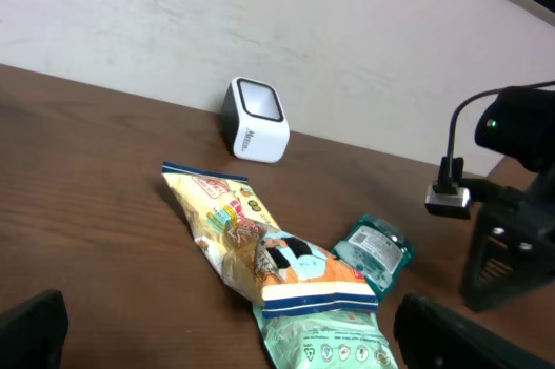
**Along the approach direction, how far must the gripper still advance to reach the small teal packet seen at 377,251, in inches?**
The small teal packet seen at 377,251 is 9.4 in ahead.

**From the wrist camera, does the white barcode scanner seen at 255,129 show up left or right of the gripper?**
The answer is right.

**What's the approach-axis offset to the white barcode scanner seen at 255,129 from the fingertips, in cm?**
Still 40.7 cm.

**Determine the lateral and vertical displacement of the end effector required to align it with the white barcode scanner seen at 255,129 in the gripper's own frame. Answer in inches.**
The sideways and vertical offset from the gripper's axis to the white barcode scanner seen at 255,129 is 1.5 in to the right and 2.6 in down.

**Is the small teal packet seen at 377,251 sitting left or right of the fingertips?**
Right for the small teal packet seen at 377,251.

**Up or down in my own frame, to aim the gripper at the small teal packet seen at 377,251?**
For pointing at the small teal packet seen at 377,251, the required vertical shift in the gripper frame is down.

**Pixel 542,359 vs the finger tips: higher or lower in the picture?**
Pixel 542,359 is lower in the picture.

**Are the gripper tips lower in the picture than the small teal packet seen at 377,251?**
Yes.

